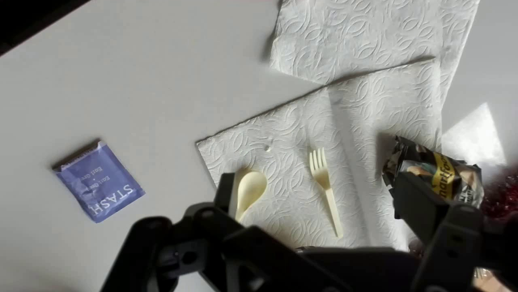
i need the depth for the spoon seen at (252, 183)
Around 38.4 cm
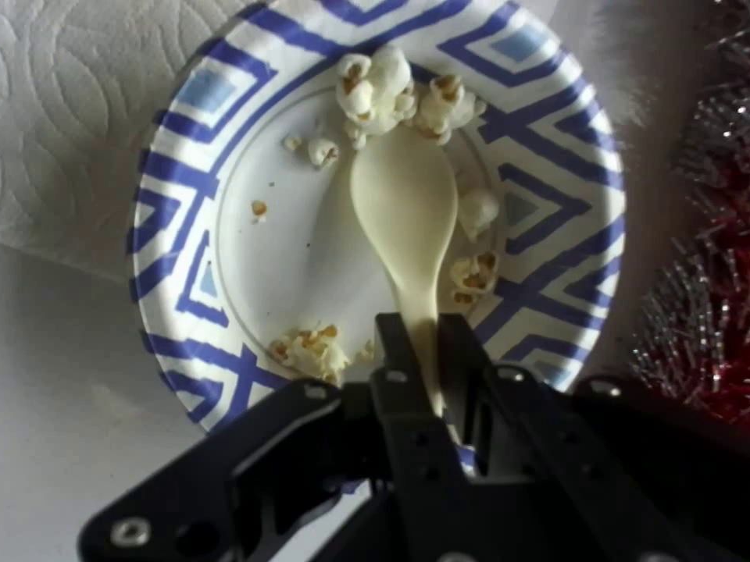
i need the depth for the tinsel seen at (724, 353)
Around 21.1 cm
